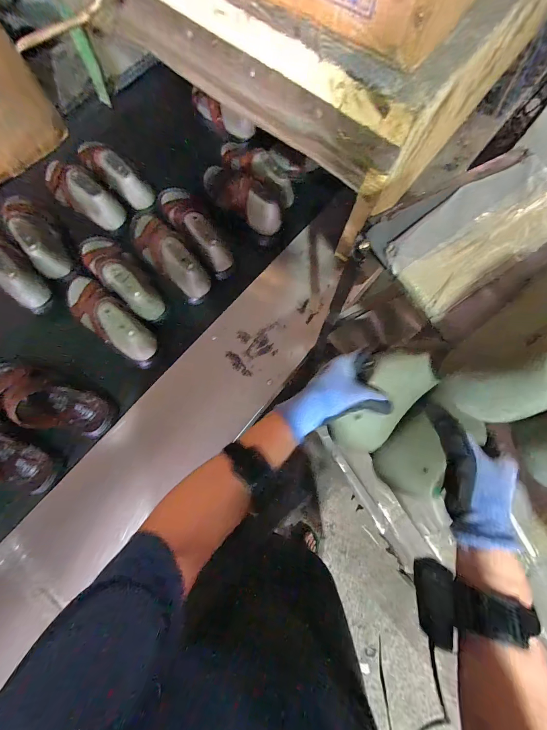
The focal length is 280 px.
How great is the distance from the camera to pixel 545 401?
0.581 ft

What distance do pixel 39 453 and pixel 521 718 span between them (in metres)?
0.78

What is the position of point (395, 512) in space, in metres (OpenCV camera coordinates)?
(0.370, 0.445, 0.845)

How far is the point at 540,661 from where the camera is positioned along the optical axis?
0.24 metres

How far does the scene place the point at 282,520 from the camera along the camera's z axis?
1183 millimetres

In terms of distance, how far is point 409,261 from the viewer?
0.29 metres

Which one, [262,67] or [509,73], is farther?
[509,73]

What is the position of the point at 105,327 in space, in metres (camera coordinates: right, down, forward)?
(-0.353, -0.079, 0.588)

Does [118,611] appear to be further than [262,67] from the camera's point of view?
No

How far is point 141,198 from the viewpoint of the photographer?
2.318ft

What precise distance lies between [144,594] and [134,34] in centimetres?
97.8

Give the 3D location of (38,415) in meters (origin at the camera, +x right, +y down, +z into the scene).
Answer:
(-0.463, 0.099, 0.550)

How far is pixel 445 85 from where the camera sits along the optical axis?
1.386 ft

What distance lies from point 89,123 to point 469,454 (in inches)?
50.38

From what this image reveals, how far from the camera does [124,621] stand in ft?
0.75

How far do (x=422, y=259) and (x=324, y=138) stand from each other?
14.68 inches

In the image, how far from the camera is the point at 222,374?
2.135ft

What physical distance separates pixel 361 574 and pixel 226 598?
91.3 cm

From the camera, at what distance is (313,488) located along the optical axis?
123.4cm

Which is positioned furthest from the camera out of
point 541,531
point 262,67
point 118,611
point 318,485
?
point 318,485

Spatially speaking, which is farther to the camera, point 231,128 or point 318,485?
point 318,485

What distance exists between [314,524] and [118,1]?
160.5 centimetres

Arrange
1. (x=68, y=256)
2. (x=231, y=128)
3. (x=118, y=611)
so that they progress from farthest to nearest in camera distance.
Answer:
(x=231, y=128), (x=68, y=256), (x=118, y=611)
